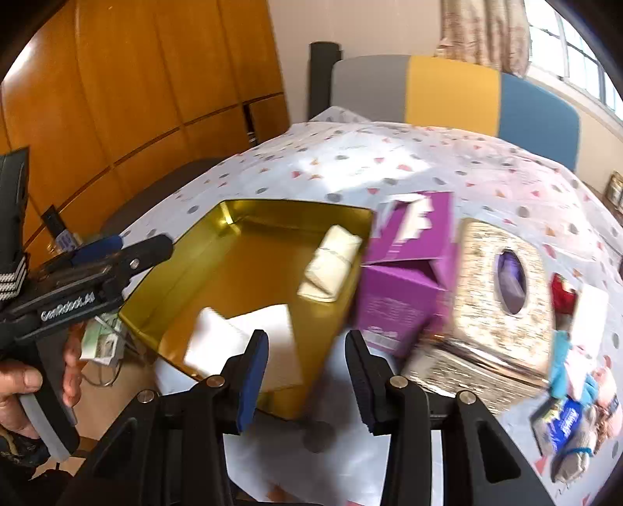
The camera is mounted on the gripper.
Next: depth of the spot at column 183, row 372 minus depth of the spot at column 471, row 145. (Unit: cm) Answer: -39.5 centimeters
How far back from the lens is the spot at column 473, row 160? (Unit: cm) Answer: 54.5 centimeters
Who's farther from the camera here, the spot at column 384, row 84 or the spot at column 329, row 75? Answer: the spot at column 329, row 75
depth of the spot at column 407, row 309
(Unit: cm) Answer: 17.0 centimeters
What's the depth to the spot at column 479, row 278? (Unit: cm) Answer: 15.5 centimeters
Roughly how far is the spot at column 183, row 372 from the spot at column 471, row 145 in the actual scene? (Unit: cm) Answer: 94.2 centimeters
